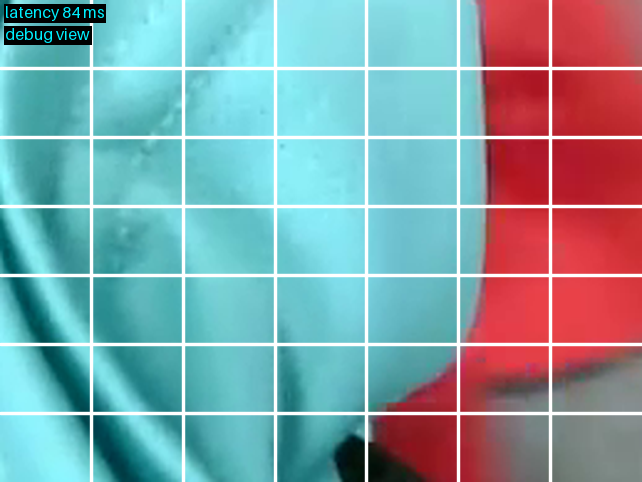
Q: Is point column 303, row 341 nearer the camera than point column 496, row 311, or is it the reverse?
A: point column 303, row 341
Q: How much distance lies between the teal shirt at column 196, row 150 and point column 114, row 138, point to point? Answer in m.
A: 0.008
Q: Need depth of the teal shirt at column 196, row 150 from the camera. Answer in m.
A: 0.115
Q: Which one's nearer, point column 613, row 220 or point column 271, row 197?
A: point column 271, row 197
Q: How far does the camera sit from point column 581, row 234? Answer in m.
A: 0.253
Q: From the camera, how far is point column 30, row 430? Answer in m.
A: 0.098
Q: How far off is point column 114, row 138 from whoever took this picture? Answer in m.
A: 0.113
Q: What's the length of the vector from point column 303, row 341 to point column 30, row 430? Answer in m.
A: 0.030
